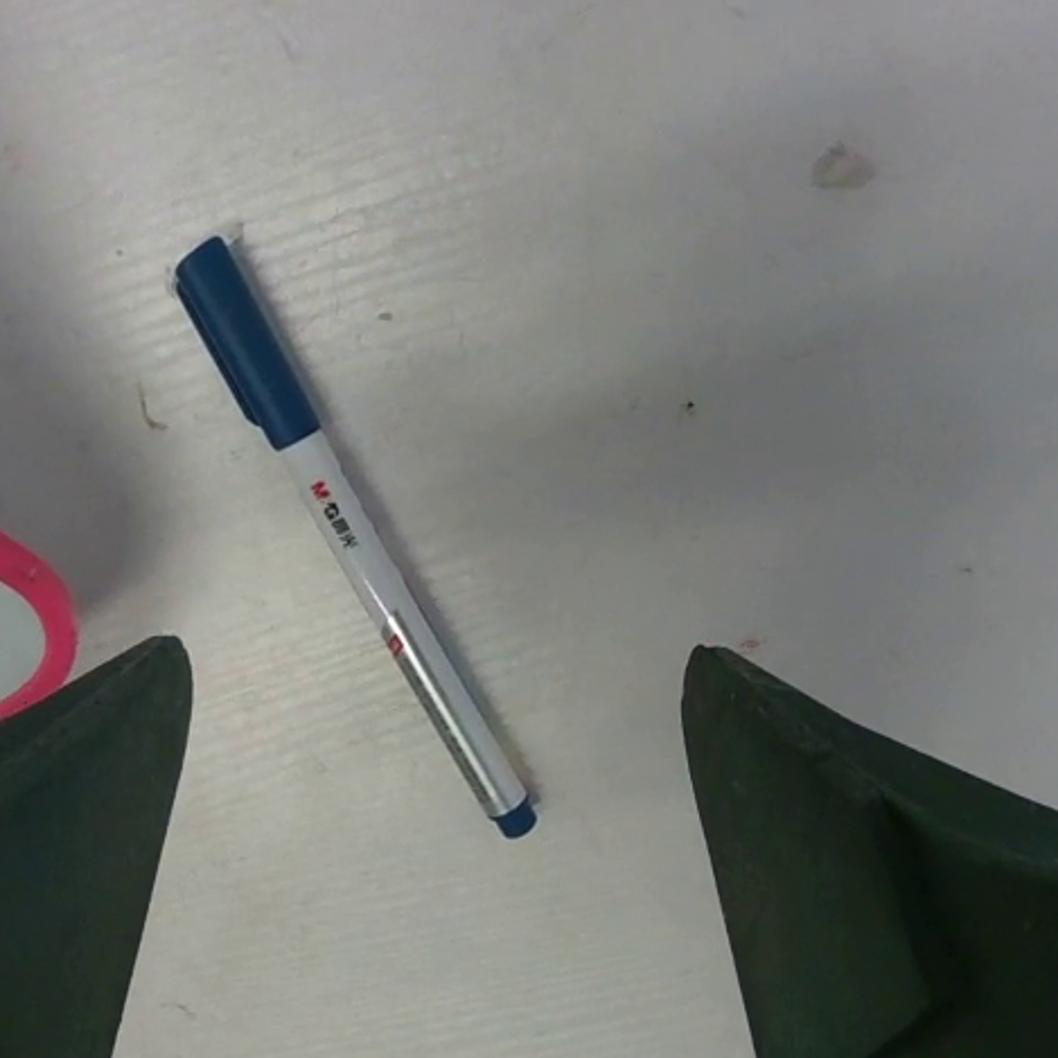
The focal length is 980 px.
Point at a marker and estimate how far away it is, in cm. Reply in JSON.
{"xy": [210, 287], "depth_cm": 19.0}
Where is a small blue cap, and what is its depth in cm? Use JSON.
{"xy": [517, 822], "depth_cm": 22.0}
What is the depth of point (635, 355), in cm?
19.7
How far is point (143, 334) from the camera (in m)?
0.20
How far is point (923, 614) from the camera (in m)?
0.21
